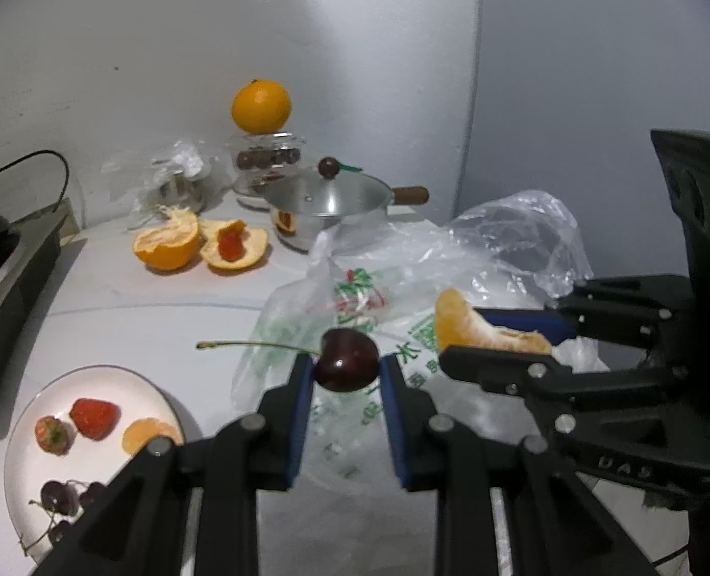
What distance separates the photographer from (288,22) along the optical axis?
0.422 metres

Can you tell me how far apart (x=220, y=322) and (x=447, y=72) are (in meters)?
0.769

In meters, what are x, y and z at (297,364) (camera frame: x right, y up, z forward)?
(-0.021, -0.028, 0.110)

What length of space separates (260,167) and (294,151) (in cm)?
6.1

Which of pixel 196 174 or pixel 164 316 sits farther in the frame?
pixel 196 174

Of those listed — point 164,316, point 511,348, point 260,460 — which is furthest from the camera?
point 164,316

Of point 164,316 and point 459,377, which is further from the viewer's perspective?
point 164,316

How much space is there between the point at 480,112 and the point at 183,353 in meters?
0.595

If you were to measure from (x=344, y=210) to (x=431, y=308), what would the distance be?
161 millimetres

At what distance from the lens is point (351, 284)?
0.866 ft

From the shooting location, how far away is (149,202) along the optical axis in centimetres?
42.9

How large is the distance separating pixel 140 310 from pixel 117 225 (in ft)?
0.993

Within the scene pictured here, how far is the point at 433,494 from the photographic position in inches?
6.69

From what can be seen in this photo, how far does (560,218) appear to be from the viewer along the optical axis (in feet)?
0.794

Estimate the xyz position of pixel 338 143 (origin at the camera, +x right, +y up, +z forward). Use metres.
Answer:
(-0.034, 0.318, 0.633)

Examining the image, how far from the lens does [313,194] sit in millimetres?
383

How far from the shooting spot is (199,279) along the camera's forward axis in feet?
1.110

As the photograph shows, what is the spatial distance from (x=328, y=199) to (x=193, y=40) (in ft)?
1.362

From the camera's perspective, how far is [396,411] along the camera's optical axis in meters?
0.085

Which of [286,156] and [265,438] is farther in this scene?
[286,156]

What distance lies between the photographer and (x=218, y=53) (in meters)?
0.405

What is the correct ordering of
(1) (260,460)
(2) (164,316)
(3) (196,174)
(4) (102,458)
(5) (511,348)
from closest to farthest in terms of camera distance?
(1) (260,460)
(5) (511,348)
(4) (102,458)
(2) (164,316)
(3) (196,174)

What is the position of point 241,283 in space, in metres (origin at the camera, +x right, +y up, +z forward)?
(-0.129, 0.005, 0.337)
